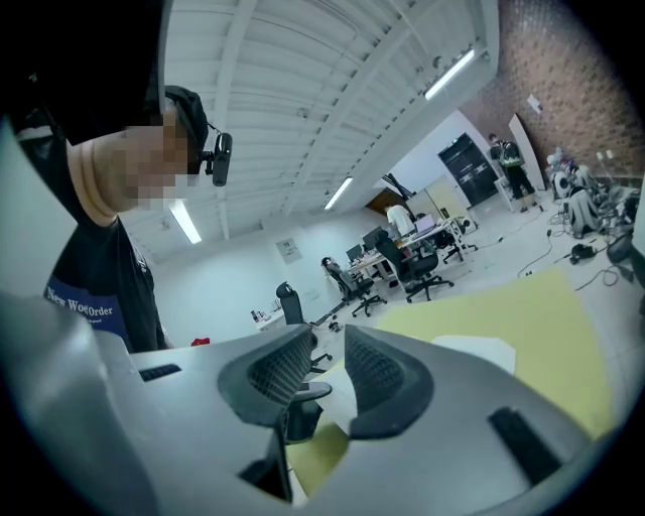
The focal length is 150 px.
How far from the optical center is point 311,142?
216.5cm

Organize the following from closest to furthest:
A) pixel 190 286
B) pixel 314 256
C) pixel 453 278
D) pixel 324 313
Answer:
pixel 453 278 → pixel 190 286 → pixel 324 313 → pixel 314 256

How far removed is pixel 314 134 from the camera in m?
2.018

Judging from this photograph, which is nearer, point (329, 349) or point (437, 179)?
point (329, 349)

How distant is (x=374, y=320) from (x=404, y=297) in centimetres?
64.3

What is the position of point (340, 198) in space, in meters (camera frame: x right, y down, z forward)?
(0.528, -1.777, 4.575)

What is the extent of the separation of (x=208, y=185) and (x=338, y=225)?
3605 millimetres

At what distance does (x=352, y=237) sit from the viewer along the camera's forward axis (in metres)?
4.774

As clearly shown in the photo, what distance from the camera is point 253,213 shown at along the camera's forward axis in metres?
3.258

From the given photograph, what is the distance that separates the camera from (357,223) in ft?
16.768

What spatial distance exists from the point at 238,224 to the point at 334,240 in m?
2.610

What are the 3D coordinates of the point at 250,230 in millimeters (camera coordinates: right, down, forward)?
(-1807, -611, 3550)

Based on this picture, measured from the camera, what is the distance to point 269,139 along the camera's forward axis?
68.61 inches

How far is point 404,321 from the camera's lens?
465 millimetres

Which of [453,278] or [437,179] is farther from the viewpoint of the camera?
[437,179]

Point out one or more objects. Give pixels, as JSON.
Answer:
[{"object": "book", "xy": [490, 348]}]

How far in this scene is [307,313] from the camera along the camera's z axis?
3.363 m

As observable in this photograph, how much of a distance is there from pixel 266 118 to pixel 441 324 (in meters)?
2.367
